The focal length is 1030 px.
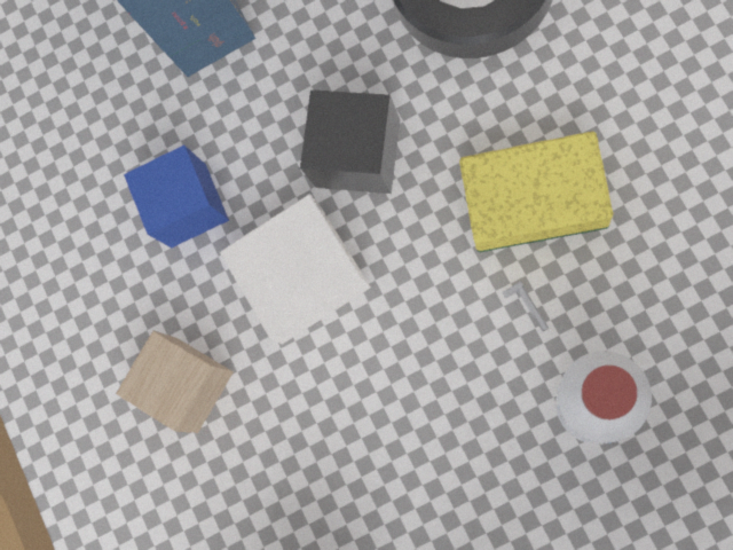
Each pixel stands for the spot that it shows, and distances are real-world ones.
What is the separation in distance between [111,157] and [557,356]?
0.367 metres

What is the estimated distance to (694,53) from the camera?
2.390ft

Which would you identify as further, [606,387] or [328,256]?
[328,256]

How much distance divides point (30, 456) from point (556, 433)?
1.254 ft

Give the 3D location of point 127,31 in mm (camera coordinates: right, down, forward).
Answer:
(-187, -191, 804)

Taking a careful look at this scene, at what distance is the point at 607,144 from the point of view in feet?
2.386

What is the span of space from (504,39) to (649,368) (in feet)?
0.821

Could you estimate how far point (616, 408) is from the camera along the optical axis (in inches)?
22.21

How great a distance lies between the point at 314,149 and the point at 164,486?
10.38 inches

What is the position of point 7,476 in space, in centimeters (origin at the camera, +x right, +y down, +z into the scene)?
(-54.4, 30.5, 155.6)

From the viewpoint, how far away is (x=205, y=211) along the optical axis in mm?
725

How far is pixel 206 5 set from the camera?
710mm

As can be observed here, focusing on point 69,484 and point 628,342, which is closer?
point 628,342

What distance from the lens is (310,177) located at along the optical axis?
0.724 m

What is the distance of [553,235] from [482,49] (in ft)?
0.472

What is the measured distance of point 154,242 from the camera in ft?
2.527

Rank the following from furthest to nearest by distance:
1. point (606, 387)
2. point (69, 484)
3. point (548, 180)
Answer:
point (69, 484), point (548, 180), point (606, 387)

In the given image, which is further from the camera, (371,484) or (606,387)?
(371,484)

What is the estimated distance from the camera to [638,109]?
728 millimetres

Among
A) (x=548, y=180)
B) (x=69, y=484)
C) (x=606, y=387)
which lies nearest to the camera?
(x=606, y=387)

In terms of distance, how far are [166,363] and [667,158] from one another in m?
0.375

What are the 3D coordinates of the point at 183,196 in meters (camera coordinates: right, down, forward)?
(-0.128, -0.055, 0.720)

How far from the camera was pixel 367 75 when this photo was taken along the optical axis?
76.6 cm
